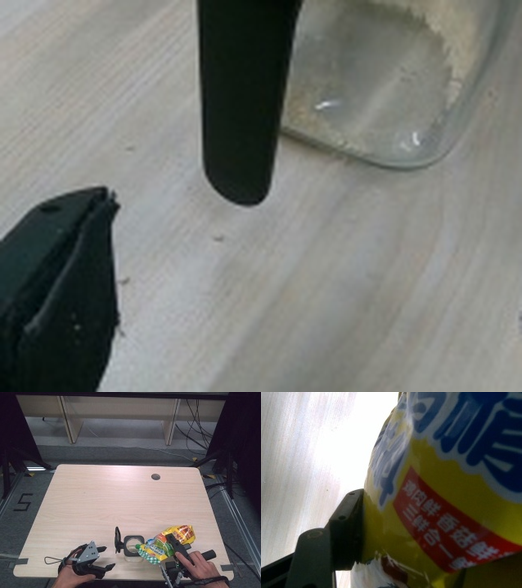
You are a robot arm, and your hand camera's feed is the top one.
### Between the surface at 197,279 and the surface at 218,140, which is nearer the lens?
the surface at 218,140

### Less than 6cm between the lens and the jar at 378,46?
no

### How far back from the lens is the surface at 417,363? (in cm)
14.2cm

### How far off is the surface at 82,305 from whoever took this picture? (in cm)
8.6cm

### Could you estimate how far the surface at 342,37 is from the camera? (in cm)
14.3cm

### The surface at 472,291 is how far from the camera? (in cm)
15.2cm

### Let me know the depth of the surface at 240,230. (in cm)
16.1cm

